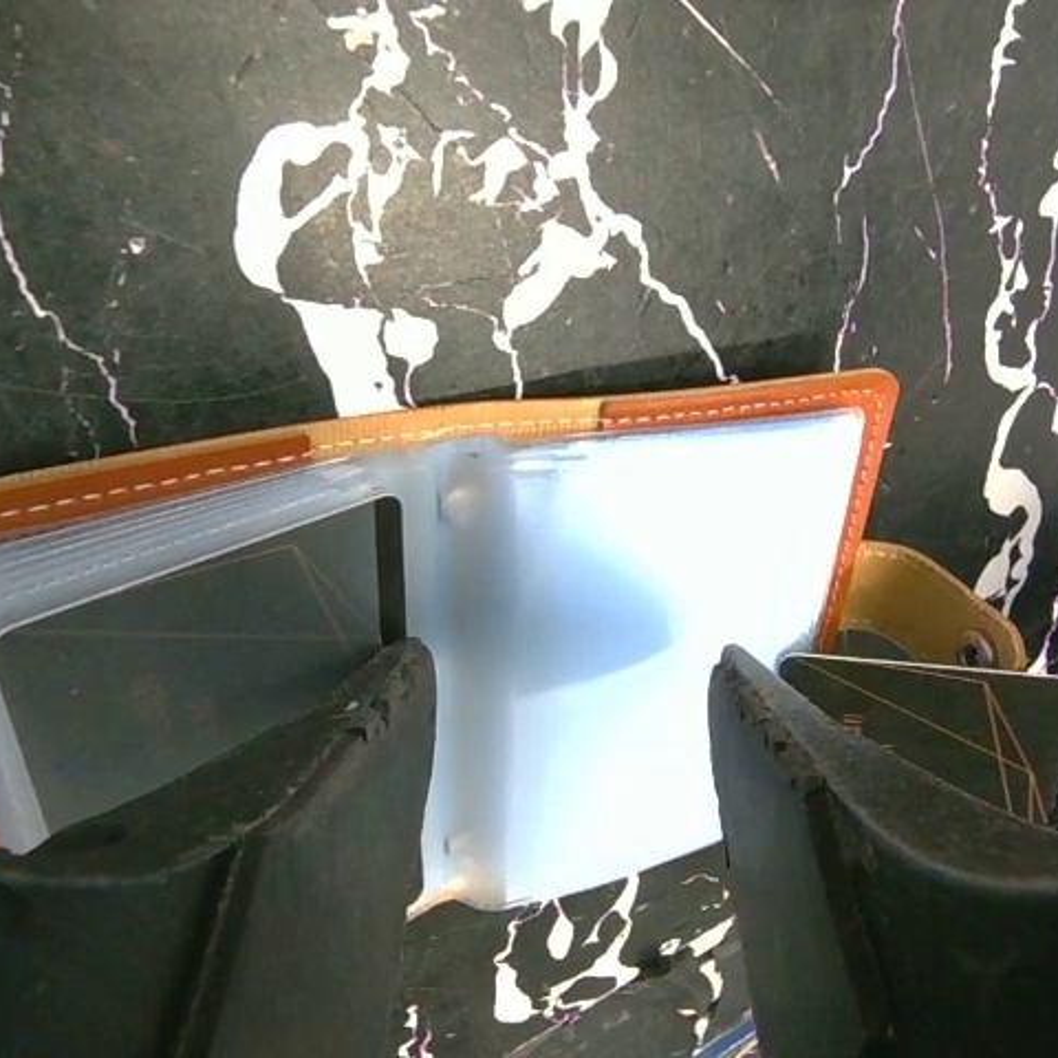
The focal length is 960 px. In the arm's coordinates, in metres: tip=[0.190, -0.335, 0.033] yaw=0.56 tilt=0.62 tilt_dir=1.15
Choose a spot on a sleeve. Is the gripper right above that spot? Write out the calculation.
Sleeve: pixel (655, 554)
Spot straight below the gripper: (556, 642)
Gap right in the image: about 0.018 m
Gap up in the image: about 0.011 m
Image right, in the arm's axes = (cos(yaw), sin(yaw)) = (cos(0.56), sin(0.56)) = (0.847, 0.531)
Image up, in the arm's axes = (-sin(yaw), cos(yaw)) = (-0.531, 0.847)
Move = gap right * image right + gap up * image up = 0.018 * (0.847, 0.531) + 0.011 * (-0.531, 0.847) = (0.009, 0.019) m
Goal = tip + move = (0.190, -0.335) + (0.009, 0.019) = (0.199, -0.316) m
Distance to move = sqrt(0.009^2 + 0.019^2) = 0.021 m
Lined up (within 0.02 m)? 0.021 >= 0.02, so no
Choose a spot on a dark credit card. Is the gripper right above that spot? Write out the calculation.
Dark credit card: pixel (953, 706)
Spot straight below the gripper: (556, 642)
Gap right in the image: about 0.069 m
Gap up in the image: about -0.026 m
Image right, in the arm's axes = (cos(yaw), sin(yaw)) = (cos(0.56), sin(0.56)) = (0.847, 0.531)
Image up, in the arm's axes = (-sin(yaw), cos(yaw)) = (-0.531, 0.847)
Move = gap right * image right + gap up * image up = 0.069 * (0.847, 0.531) + (-0.026) * (-0.531, 0.847) = (0.072, 0.015) m
Goal = tip + move = (0.190, -0.335) + (0.072, 0.015) = (0.262, -0.320) m
Distance to move = sqrt(0.072^2 + 0.015^2) = 0.074 m
Lined up (within 0.02 m)? 0.074 >= 0.02, so no
